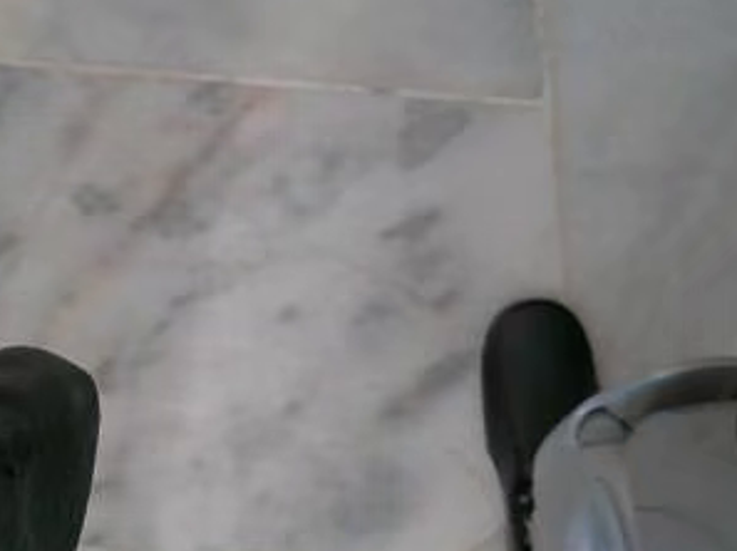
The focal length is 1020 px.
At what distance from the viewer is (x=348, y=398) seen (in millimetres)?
623

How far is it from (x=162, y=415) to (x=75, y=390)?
21.88 inches

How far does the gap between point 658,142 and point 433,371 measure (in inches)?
7.50

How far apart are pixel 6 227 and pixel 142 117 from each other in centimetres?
11.3

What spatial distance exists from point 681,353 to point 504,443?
118mm

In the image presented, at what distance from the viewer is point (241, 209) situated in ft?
2.051

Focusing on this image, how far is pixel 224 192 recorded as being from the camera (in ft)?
2.053

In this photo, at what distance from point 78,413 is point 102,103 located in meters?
0.569

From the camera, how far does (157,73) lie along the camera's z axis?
2.059 ft

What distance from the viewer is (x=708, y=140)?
601 mm

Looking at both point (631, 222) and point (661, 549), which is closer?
point (661, 549)

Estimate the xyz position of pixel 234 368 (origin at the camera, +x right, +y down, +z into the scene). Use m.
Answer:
(-0.085, 0.058, 0.629)

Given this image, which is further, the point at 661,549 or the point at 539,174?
the point at 539,174

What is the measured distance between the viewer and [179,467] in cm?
63.4

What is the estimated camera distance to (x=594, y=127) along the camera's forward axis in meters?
0.606

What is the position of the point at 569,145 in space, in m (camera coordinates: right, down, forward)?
(0.119, -0.077, 0.607)

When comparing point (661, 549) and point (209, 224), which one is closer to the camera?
point (661, 549)

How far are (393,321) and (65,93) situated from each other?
0.249 metres

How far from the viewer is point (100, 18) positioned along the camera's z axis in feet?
2.066

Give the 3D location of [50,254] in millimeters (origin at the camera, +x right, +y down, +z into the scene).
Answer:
(-202, -13, 637)

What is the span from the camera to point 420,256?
616 mm
